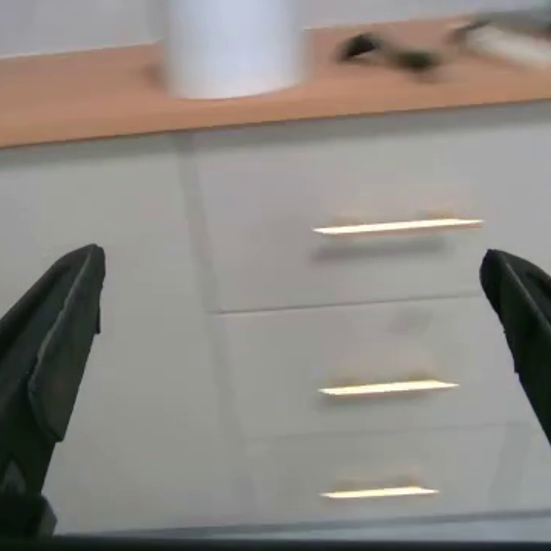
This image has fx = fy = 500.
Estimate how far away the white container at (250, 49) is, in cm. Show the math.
Physical span ≈ 12.7 cm
Edges: (166, 49), (303, 49)
Span in pixels = 303 - 166 = 137 px
Depth = focal length · physical span / span in pixels = 500 · 12.7 / 137 = 46.4 cm
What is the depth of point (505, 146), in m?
0.478
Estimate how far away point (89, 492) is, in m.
0.754
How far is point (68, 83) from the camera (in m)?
0.595
